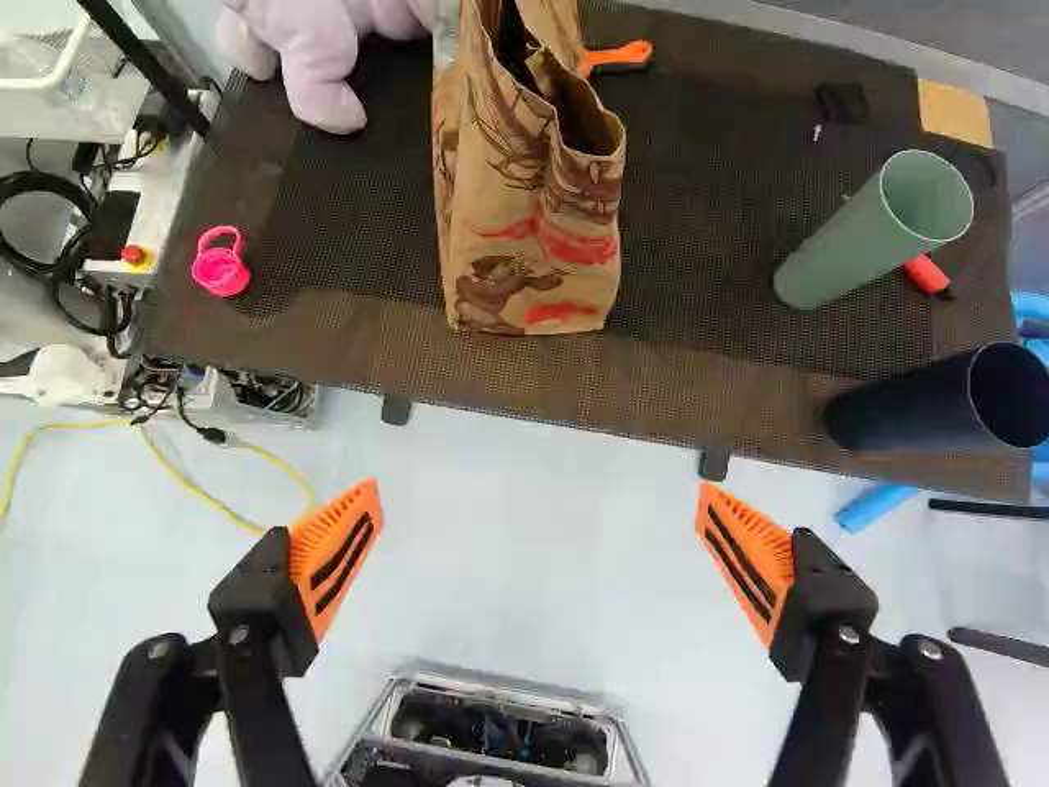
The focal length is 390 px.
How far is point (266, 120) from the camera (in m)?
0.503
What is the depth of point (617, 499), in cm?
107.5
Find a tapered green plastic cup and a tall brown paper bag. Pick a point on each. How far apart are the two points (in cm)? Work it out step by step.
Tapered green plastic cup: pixel (858, 243), depth ~ 36.6 cm
Tall brown paper bag: pixel (535, 248), depth ~ 27.0 cm
Offset across the image ~ 30.7 cm
Depth offset = 36.6 - 27.0 = 9.6 cm
Straight-line distance = sqrt(offset across the image**2 + depth offset**2) = sqrt(30.7**2 + 9.6**2) = 32.2 cm
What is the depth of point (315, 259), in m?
0.474
